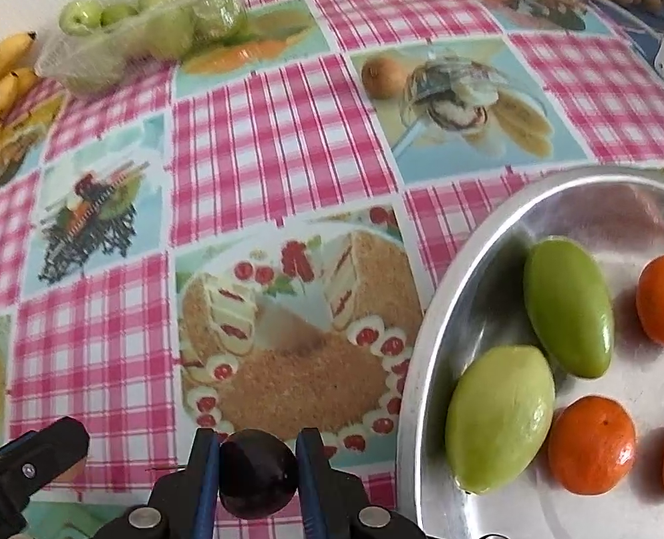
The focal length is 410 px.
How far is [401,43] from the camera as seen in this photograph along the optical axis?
0.251m

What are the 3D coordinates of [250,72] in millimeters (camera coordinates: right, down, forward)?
(-50, -140, 260)

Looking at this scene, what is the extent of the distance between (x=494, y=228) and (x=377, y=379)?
0.252 feet

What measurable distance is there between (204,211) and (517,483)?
200mm

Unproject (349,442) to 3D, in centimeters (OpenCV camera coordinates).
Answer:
(0.8, 6.8, 15.3)

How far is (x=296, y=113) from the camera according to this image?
0.235 metres

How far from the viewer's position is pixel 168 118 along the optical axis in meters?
0.256

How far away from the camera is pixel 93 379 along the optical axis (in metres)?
0.181

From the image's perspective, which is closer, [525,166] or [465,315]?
[465,315]

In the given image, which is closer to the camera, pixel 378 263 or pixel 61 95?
pixel 378 263

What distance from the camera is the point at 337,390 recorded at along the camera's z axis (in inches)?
6.44

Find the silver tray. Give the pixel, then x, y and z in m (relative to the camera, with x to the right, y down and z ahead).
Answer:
(475, 250), at (0.054, -0.008, 0.146)

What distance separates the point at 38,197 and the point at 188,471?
27.4 centimetres

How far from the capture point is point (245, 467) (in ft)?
0.336

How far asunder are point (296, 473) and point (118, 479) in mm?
112

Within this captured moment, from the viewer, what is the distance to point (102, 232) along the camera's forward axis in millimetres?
223

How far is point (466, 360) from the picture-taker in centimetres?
14.8

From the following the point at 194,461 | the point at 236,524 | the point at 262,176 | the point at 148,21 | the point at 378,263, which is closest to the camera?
the point at 194,461
